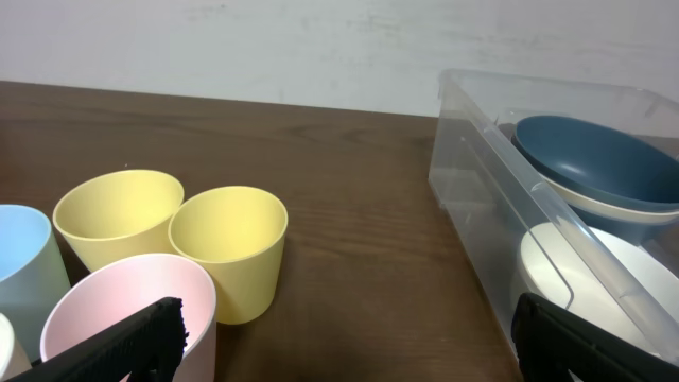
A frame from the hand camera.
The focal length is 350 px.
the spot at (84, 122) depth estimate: 48.1cm.
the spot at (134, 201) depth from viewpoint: 27.1cm.
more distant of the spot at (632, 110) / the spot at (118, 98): The spot at (118, 98).
